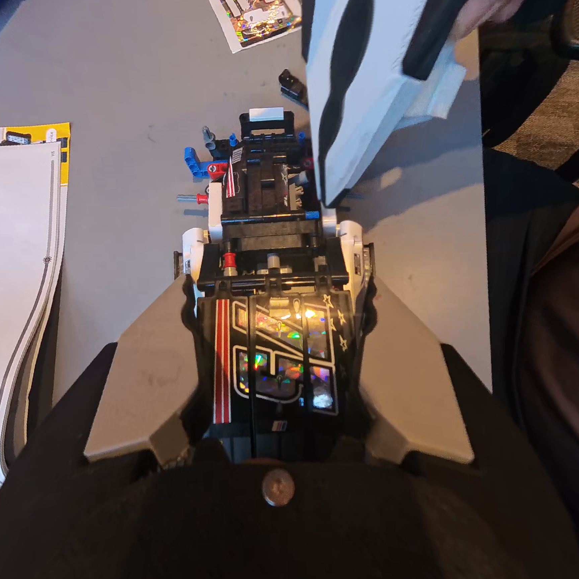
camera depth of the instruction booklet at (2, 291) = 184 mm
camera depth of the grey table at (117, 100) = 224 mm
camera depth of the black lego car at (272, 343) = 120 mm
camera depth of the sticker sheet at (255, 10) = 241 mm
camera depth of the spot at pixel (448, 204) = 213 mm
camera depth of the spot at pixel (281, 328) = 122 mm
